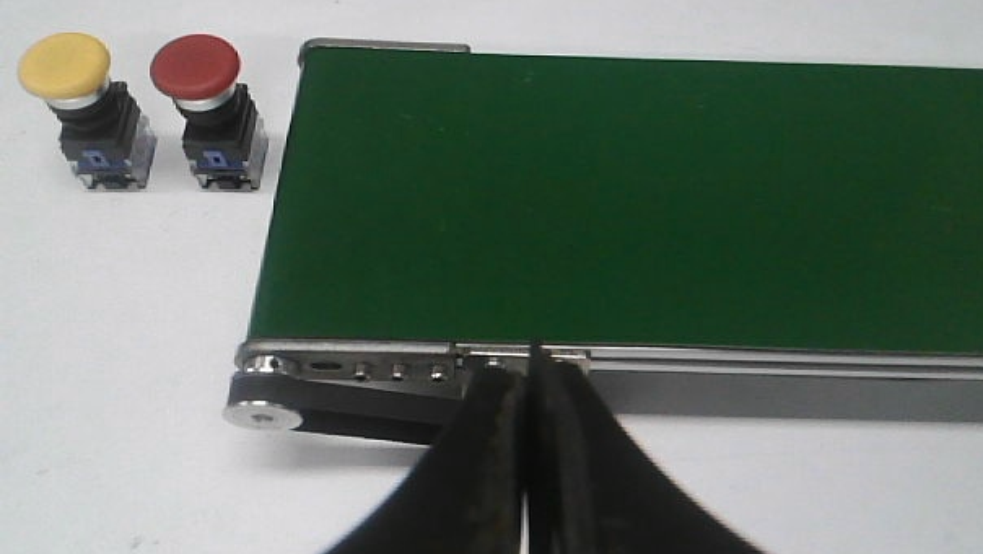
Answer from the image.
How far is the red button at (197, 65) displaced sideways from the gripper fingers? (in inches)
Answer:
6 left
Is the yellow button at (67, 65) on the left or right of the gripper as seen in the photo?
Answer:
left
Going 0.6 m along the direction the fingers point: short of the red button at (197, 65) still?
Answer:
nope
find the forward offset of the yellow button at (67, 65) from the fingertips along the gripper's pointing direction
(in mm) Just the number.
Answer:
266
